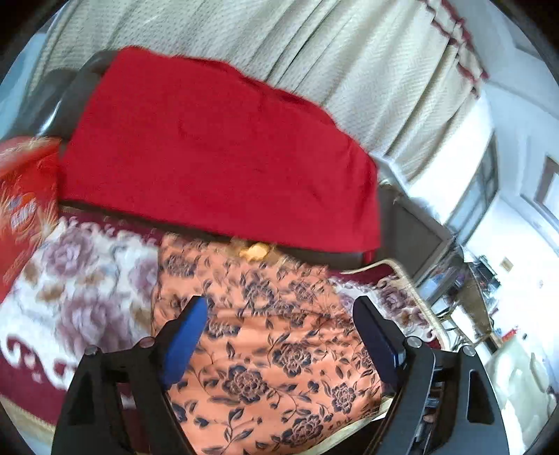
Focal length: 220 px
The camera sees the spot at (x=433, y=276) at a depth of 1124 mm.
Comparing the spot at (x=173, y=258) with the spot at (x=429, y=152), the object at greater depth is the spot at (x=429, y=152).
In this image, the depth of the spot at (x=141, y=231) is roughly 451 mm.
